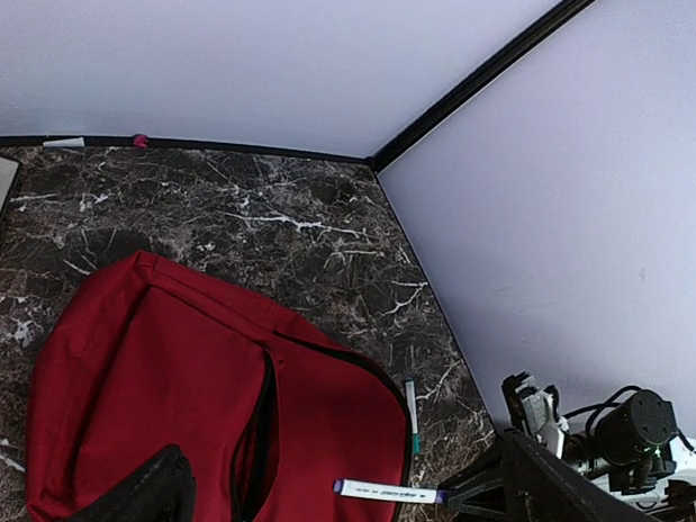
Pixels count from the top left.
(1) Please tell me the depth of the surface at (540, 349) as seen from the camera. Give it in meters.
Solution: 0.714 m
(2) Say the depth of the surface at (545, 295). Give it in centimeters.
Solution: 69.9 cm
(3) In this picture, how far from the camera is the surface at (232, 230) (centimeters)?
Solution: 52.6 cm
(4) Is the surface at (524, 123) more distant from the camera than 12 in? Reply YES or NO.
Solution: YES
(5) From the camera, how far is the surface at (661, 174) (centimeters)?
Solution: 52.2 cm
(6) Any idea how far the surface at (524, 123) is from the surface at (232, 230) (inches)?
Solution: 23.3 in
